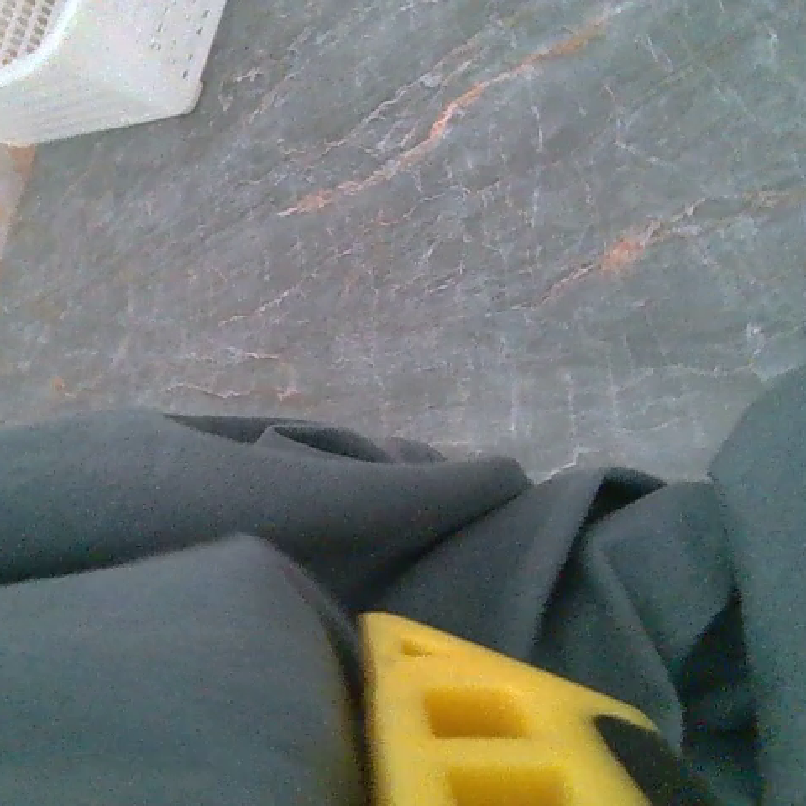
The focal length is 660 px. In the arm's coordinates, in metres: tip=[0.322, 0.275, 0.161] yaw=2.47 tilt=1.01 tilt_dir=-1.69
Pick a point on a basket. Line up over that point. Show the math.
Basket: at (4, 71)
Going straight down, the gripper lands at: (639, 640)
Gap right in the image ~ -0.260 m
Gap up in the image ~ 0.300 m
Image right, in the arm's axes = (cos(yaw), sin(yaw)) = (cos(2.47), sin(2.47)) = (-0.783, 0.622)
Image up, in the arm's axes = (-sin(yaw), cos(yaw)) = (-0.622, -0.783)
Move = gap right * image right + gap up * image up = -0.260 * (-0.783, 0.622) + 0.300 * (-0.622, -0.783) = (0.017, -0.397) m
Target = tip + move = (0.322, 0.275) + (0.017, -0.397) = (0.339, -0.122) m
Length of the move = sqrt(0.017**2 + (-0.397)**2) = 0.397 m
Already lined up (within 0.02 m)? 0.397 >= 0.02, so no
